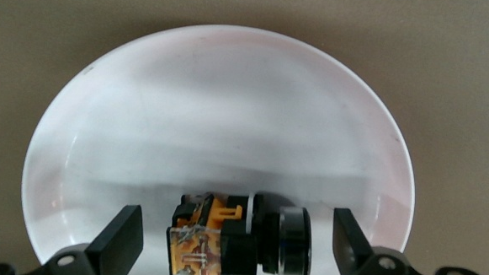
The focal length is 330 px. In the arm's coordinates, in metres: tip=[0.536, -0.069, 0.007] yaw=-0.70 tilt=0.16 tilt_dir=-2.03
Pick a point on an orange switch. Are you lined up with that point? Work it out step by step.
Orange switch: pixel (239, 237)
Where the gripper would land: (240, 215)
Gap right in the picture ≈ 0.000 m
Gap up in the picture ≈ 0.003 m
Picture right, in the arm's axes = (cos(yaw), sin(yaw)) = (cos(-0.70), sin(-0.70)) = (0.765, -0.644)
Picture up, in the arm's axes = (-sin(yaw), cos(yaw)) = (0.644, 0.765)
Move = gap right * picture right + gap up * picture up = 0.000 * (0.765, -0.644) + 0.003 * (0.644, 0.765) = (0.002, 0.002) m
New position = tip + move = (0.536, -0.069) + (0.002, 0.002) = (0.538, -0.067) m
Distance to move = sqrt(0.002^2 + 0.002^2) = 0.003 m
Lined up (within 0.02 m)? 0.003 < 0.02, so yes
